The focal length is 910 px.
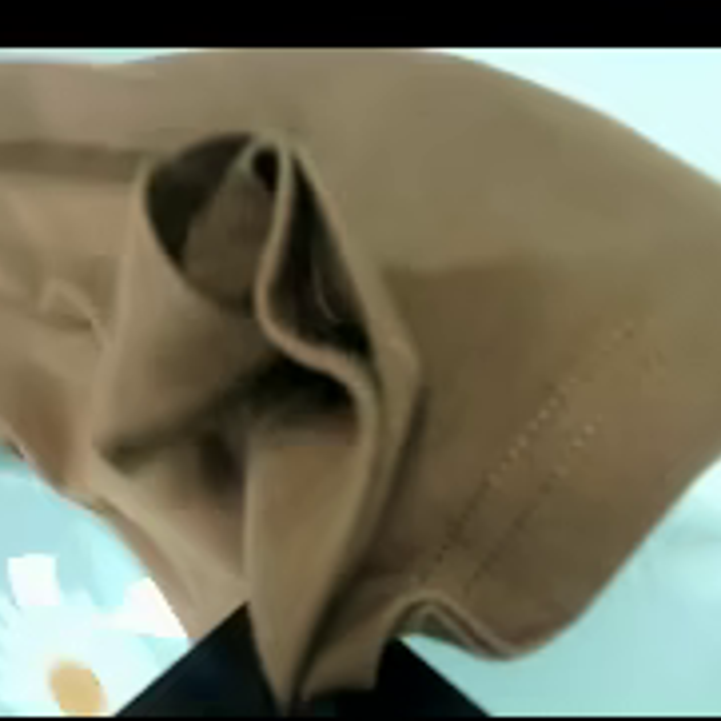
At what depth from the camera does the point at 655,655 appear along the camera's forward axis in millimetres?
287

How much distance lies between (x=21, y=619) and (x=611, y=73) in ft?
1.159

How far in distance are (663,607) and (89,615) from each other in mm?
251

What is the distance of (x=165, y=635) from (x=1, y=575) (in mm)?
96

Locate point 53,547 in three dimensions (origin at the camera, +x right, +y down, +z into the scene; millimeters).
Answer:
(-139, 84, 399)

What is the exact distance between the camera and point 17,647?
434 mm

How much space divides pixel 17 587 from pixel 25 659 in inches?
1.69

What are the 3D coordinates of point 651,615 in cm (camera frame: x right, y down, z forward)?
(8.9, 7.9, 28.4)

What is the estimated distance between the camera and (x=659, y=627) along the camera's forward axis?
0.284m

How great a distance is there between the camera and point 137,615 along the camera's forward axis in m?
0.389

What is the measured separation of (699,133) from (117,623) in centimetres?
30.5

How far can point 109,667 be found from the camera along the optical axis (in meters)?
0.408

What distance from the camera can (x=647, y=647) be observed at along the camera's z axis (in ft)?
0.943

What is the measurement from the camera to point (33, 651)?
1.407ft

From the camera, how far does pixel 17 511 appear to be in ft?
1.309

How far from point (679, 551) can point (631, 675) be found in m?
0.049

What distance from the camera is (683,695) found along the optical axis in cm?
28.6

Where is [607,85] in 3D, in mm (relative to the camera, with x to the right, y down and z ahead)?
(61, -68, 239)
